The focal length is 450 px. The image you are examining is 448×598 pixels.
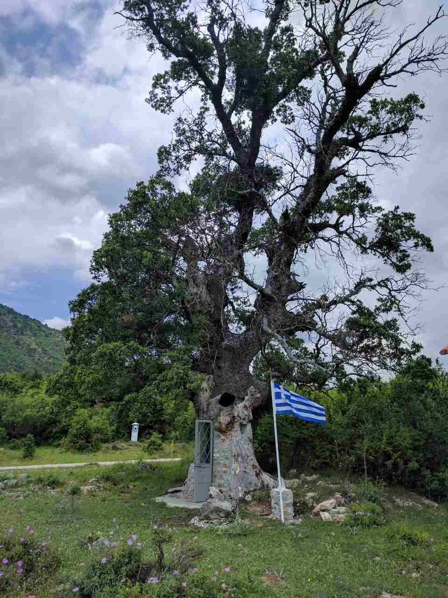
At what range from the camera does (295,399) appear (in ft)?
33.0

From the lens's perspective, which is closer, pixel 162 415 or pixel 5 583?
pixel 5 583

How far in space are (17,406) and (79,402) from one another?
529 inches

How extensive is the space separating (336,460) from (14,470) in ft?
38.3

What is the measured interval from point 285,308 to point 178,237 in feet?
12.0

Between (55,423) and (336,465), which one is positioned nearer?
(336,465)

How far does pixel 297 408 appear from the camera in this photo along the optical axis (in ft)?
32.7

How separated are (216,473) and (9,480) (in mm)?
6514

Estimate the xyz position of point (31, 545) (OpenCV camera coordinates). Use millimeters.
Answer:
(-2377, 3046, 5574)

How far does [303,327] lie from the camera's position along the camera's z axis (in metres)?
12.8

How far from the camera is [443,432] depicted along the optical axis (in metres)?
11.2

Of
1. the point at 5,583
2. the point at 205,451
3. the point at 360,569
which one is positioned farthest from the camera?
the point at 205,451

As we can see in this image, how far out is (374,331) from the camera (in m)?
11.9

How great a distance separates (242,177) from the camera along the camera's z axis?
13.9 meters

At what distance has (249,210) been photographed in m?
14.2

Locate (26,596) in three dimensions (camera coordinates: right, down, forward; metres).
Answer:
(-2.04, 3.07, 4.67)

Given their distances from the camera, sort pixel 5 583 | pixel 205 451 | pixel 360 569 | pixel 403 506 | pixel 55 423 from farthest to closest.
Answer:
pixel 55 423 → pixel 205 451 → pixel 403 506 → pixel 360 569 → pixel 5 583

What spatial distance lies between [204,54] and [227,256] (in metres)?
6.37

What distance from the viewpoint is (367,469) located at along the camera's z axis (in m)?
11.8

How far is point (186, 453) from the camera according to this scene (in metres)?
21.9

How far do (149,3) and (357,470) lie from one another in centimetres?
1449

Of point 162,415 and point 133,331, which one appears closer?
point 133,331

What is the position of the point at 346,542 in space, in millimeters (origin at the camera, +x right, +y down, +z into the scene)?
(1959, 3877, 7191)
